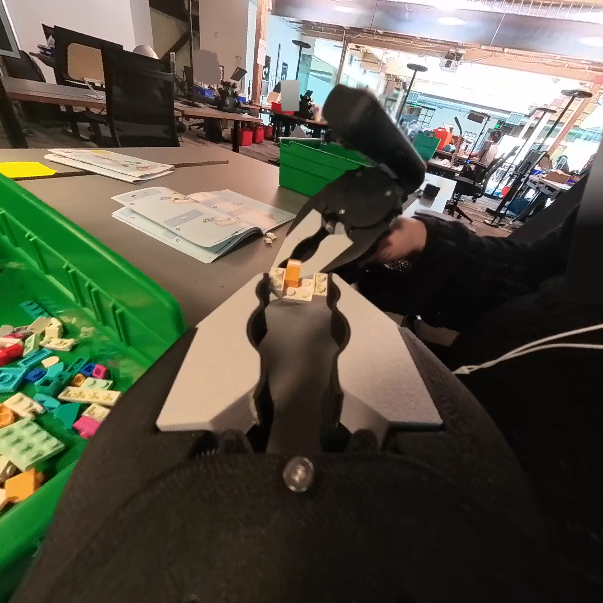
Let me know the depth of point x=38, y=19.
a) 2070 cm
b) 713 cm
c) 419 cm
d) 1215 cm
c
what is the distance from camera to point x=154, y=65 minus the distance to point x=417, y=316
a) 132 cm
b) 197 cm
a
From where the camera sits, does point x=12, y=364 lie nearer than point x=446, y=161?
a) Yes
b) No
a
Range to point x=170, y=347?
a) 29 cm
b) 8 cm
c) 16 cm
b
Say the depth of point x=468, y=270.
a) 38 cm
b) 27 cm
b
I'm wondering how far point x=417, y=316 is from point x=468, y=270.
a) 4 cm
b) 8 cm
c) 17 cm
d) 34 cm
b
